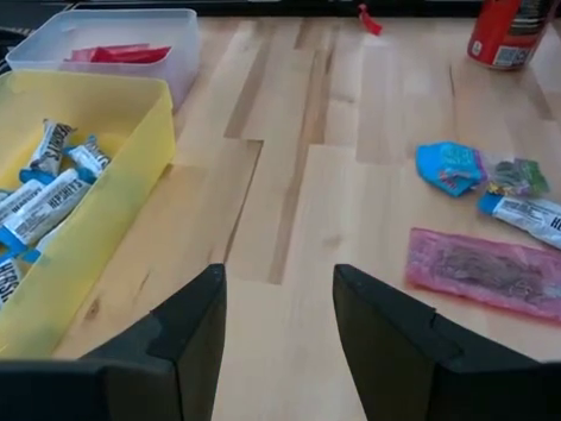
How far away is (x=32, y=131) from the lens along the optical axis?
38.8 cm

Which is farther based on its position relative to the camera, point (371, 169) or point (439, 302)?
point (371, 169)

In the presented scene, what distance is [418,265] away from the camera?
10.98 inches

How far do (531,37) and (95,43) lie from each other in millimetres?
487

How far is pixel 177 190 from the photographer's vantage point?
1.099ft

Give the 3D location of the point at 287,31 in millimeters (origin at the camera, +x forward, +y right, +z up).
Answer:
(525, 8, 243)

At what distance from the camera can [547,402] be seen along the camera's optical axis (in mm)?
42

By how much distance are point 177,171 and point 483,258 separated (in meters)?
0.256

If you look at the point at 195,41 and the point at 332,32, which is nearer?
the point at 195,41

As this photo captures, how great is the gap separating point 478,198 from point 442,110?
0.120 metres

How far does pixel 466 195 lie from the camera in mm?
321

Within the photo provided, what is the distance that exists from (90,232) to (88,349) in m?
0.078

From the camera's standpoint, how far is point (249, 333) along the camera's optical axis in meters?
0.248

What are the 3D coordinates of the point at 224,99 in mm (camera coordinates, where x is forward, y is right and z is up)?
(426, -64, 124)

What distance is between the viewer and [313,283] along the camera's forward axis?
27.2cm

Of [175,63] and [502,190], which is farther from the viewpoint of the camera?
[175,63]

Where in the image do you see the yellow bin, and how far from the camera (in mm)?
(142, 137), 295 mm

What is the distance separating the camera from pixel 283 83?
0.441 meters
